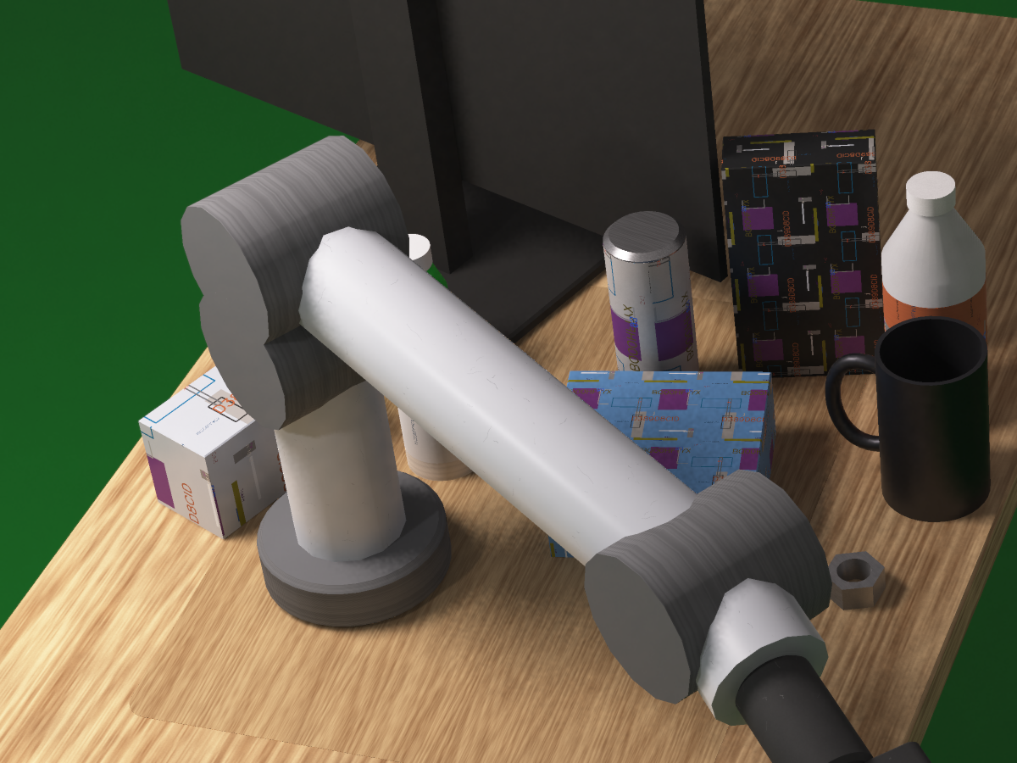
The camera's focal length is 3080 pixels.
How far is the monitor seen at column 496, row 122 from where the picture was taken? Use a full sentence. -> The z-distance from the camera to the monitor seen at column 496, row 122 is 207 cm.
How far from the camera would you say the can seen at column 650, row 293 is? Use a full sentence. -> The camera sees the can seen at column 650, row 293 at a depth of 196 cm.
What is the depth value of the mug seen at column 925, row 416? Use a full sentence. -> Relative to the camera, the mug seen at column 925, row 416 sits at a depth of 186 cm.
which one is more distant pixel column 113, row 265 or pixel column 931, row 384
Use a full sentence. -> Seen from the camera, of pixel column 113, row 265 and pixel column 931, row 384 the further one is pixel column 113, row 265.
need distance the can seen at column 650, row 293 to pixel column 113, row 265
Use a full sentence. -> The can seen at column 650, row 293 and pixel column 113, row 265 are 153 cm apart.
